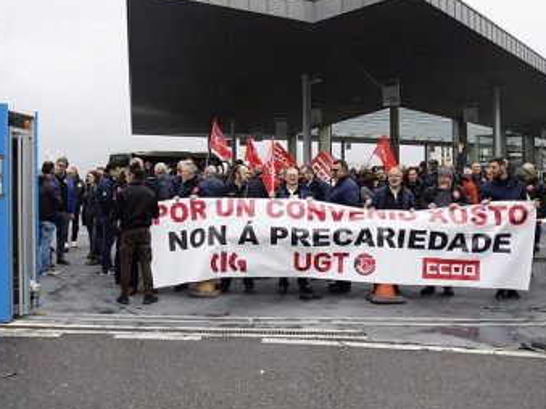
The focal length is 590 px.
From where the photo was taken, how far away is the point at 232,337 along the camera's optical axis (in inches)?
237

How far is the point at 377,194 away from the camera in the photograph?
8.73 metres

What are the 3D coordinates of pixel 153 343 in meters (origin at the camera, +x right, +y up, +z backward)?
(-1.17, -1.35, -5.74)

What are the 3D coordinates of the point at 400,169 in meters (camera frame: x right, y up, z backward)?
(1.81, 0.51, -8.66)

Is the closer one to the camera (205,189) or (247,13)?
(205,189)

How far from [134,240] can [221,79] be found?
20204 mm

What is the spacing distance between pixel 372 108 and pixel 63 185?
29419mm

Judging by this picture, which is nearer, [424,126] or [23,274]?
[23,274]

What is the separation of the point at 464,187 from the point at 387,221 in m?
2.06

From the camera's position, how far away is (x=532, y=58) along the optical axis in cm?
2632

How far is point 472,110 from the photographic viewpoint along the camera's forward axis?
35.8 meters

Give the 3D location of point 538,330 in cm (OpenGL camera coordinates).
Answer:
(274, -130, -646)

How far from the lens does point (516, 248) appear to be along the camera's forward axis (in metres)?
7.90

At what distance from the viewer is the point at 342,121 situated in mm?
46478

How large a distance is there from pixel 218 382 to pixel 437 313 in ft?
11.5

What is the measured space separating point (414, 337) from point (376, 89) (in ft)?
83.9

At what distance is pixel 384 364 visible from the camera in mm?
5198

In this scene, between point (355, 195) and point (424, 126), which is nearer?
point (355, 195)

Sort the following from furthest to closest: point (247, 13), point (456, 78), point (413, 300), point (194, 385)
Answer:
point (456, 78), point (247, 13), point (413, 300), point (194, 385)

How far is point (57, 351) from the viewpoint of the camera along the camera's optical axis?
5427 millimetres

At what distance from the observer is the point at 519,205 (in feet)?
25.9

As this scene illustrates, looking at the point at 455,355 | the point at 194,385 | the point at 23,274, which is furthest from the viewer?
the point at 23,274

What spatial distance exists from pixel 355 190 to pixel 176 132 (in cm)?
4191
